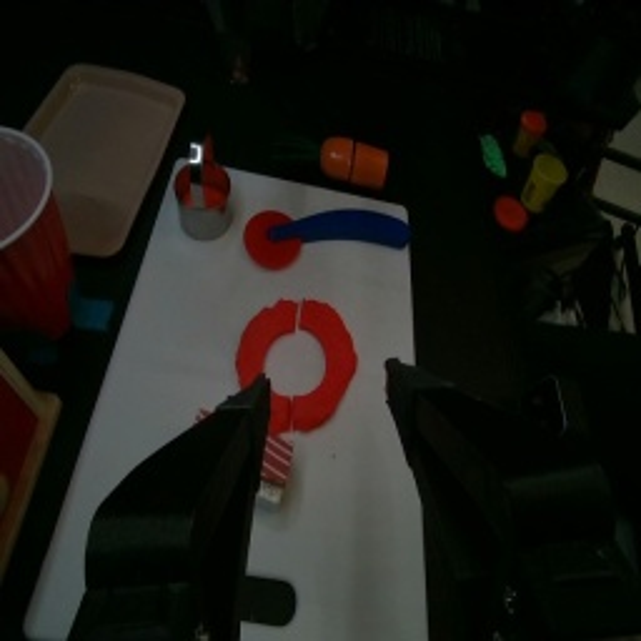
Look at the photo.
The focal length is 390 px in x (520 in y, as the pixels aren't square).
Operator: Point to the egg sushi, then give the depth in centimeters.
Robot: This photo doesn't show any egg sushi.
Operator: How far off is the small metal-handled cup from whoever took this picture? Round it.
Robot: The depth is 41 centimetres.
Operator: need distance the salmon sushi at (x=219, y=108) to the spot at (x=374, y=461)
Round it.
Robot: I can't find the salmon sushi in this picture.
